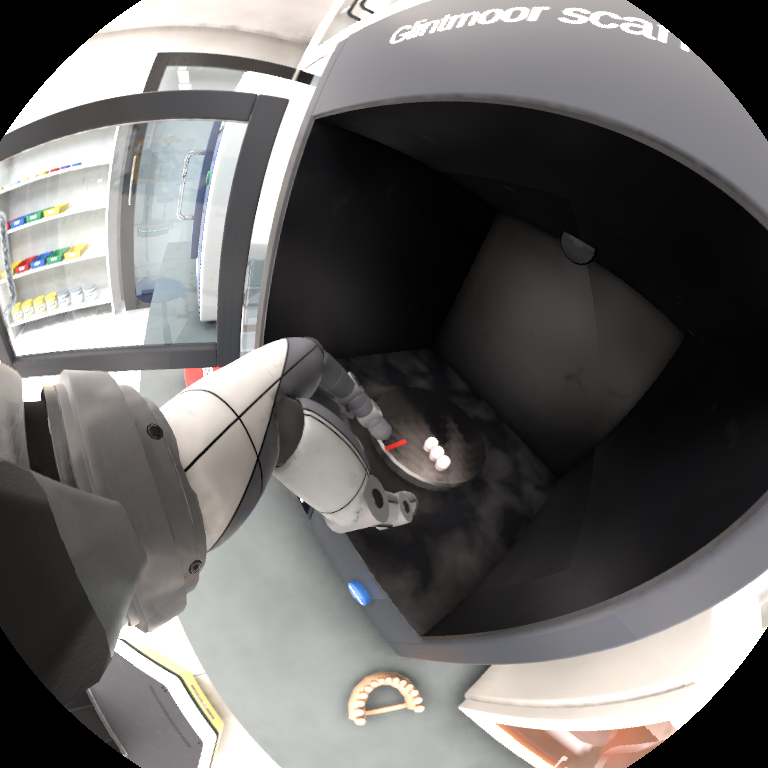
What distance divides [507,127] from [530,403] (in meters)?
0.32

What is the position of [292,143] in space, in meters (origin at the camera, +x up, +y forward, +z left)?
(0.362, 0.283, 0.138)

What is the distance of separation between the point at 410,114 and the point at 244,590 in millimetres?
356

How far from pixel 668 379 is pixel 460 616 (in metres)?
0.25

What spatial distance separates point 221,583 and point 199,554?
0.22 metres

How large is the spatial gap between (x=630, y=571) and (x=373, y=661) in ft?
0.78

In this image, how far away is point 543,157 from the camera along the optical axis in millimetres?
72

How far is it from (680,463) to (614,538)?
44 millimetres

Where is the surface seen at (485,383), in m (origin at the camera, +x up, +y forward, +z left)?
(0.001, 0.368, -0.143)

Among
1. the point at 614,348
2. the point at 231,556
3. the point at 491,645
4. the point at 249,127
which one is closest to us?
the point at 491,645

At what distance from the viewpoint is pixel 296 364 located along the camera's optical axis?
102 millimetres

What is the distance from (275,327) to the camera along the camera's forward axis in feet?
0.81

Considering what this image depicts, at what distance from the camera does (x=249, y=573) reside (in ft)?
0.62

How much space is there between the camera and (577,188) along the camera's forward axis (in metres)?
0.08

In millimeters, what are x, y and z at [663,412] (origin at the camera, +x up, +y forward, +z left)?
(-20, 119, -196)

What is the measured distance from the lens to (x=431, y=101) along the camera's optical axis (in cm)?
6.5

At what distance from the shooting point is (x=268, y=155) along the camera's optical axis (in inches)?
5.57

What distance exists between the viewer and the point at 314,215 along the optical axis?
190 millimetres

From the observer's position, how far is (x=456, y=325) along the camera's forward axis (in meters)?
0.39

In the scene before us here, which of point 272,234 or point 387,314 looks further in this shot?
point 387,314

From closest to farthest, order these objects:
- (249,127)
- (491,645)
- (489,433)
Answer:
(491,645) < (249,127) < (489,433)

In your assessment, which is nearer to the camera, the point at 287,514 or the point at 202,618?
the point at 202,618
